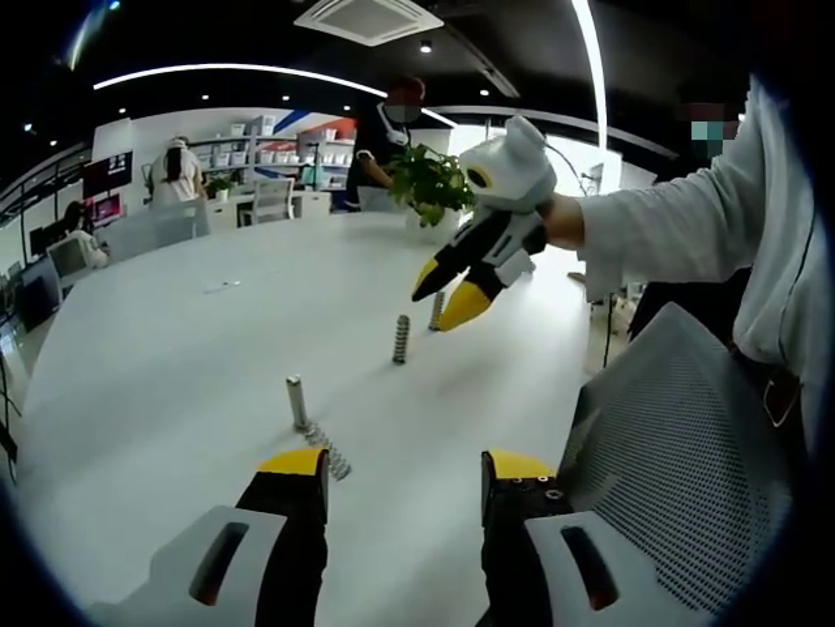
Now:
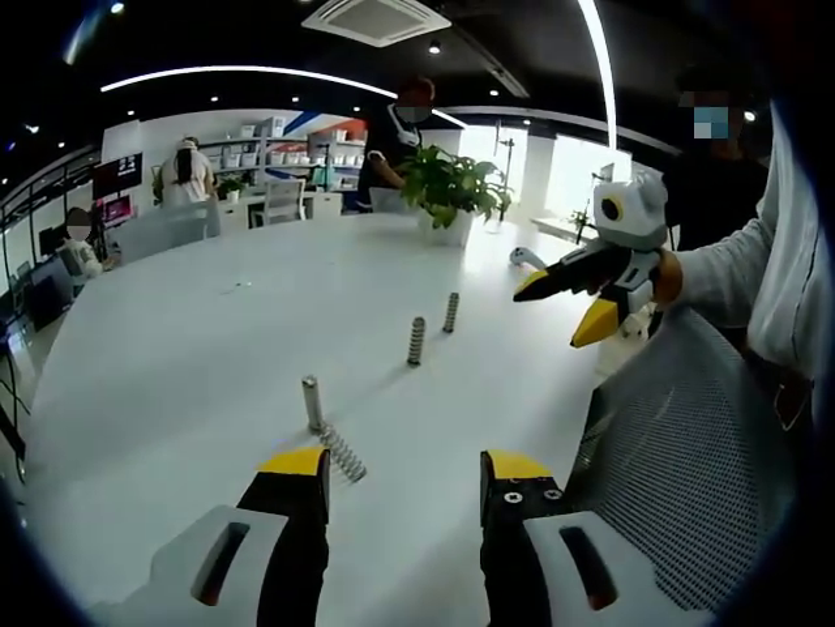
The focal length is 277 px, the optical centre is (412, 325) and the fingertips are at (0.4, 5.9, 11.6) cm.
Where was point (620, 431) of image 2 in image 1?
[607, 429]
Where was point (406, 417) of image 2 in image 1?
[392, 415]
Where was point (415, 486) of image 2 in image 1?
[402, 484]
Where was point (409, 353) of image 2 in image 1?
[394, 351]
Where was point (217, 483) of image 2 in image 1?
[207, 483]
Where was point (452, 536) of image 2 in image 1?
[448, 535]
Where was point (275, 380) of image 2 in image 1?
[263, 380]
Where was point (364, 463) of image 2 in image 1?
[348, 460]
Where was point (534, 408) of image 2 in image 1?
[523, 407]
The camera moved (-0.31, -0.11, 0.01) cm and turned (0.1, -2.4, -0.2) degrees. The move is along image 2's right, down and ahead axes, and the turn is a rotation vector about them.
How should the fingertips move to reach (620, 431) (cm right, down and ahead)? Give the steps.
In image 1: (607, 429)
Lens distortion: too large to triangulate
Estimated depth: about 21.3 cm
Right of the camera: about 21.8 cm
Down from the camera: about 11.1 cm
Offset = (right, down, depth) - fingertips = (21.8, 11.1, 21.3) - (0.4, 5.9, 11.6) = (21.4, 5.2, 9.7) cm
If I closed now, would that point be between the fingertips? no
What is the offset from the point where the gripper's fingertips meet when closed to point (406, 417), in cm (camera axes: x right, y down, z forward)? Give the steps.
In image 1: (392, 415)
Lens distortion: small
With the camera's turn undone = (392, 415) rotated by (-0.1, 2.4, 0.2) degrees = (403, 415)
Disparity in x = 403 - 406 = -3 px, too small to triangulate
Estimated depth: about 24.8 cm
Right of the camera: about -0.6 cm
Down from the camera: about 8.5 cm
Offset = (right, down, depth) - fingertips = (-0.6, 8.5, 24.8) - (0.4, 5.9, 11.6) = (-1.0, 2.6, 13.2) cm
If I closed now, would that point be between the fingertips? no
